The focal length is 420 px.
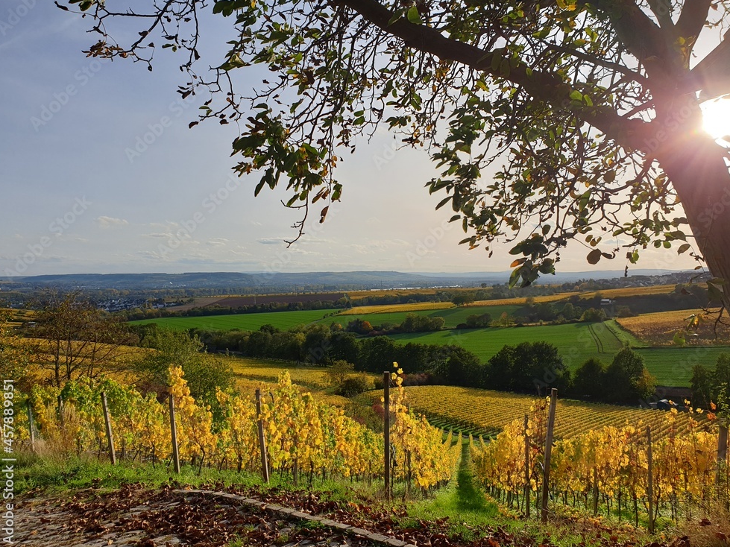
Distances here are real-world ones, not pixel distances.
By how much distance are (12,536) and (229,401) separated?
820 centimetres

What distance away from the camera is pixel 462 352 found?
2172 inches

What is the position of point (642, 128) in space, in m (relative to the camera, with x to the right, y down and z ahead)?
(1.37, -0.72, 2.07)

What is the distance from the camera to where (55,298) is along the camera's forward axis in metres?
19.7

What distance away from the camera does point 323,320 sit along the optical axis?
3081 inches

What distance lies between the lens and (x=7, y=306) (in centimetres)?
1542

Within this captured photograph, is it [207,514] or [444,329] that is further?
[444,329]

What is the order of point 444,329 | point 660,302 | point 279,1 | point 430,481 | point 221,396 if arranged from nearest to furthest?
point 279,1
point 221,396
point 430,481
point 660,302
point 444,329

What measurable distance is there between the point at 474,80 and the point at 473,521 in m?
5.08

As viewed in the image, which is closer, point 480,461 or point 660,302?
point 480,461

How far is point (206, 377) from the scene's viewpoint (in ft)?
105

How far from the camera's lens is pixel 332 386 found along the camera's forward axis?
50825 millimetres

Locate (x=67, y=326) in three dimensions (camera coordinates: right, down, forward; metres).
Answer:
(-13.59, 2.44, 19.07)

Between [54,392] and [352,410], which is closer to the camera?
[54,392]

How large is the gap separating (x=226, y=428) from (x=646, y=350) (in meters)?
51.2

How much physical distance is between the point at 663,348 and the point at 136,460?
185ft

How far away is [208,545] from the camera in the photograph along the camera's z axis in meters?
4.20

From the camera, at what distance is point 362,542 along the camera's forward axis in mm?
4149

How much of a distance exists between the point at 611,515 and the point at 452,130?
1727 cm

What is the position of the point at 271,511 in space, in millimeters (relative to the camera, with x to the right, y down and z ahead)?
(-1140, 2915, 5096)

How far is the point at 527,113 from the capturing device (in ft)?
9.57

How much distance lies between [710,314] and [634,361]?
167 feet

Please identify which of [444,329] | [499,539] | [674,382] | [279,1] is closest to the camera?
[279,1]
